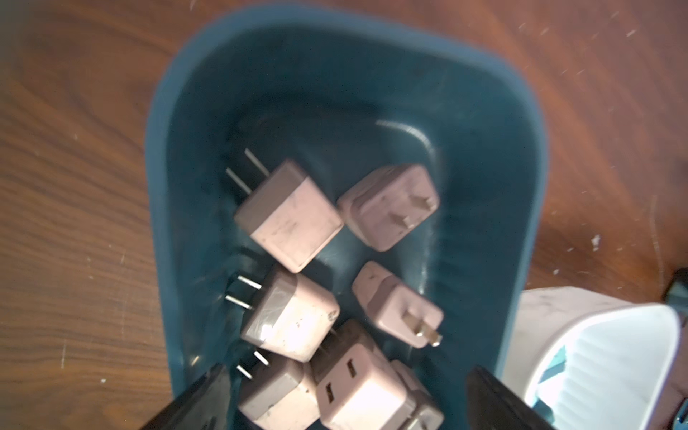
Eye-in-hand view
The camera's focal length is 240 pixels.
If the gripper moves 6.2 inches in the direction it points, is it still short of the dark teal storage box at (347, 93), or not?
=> No.
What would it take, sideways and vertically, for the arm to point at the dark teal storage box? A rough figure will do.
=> 0 inches right, 3 inches up.
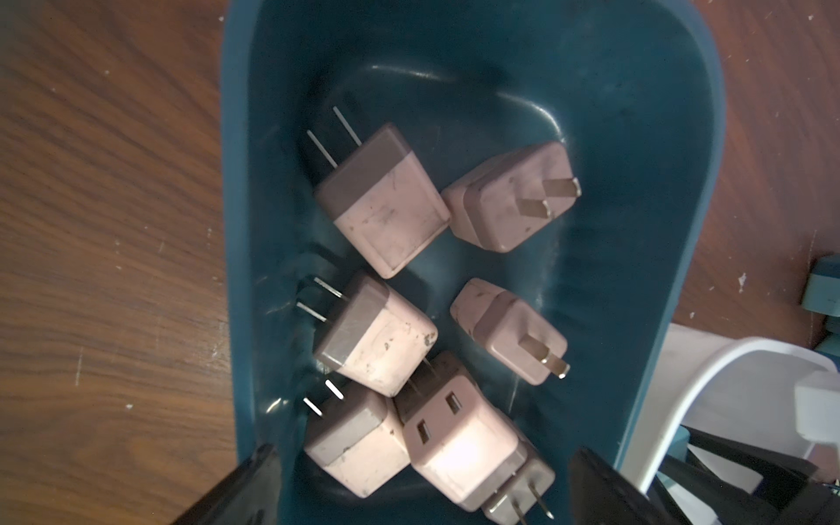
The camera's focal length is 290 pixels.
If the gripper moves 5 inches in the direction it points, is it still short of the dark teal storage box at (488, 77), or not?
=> No.
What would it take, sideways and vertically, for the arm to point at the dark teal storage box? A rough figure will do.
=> 1 inch right, 4 inches up.
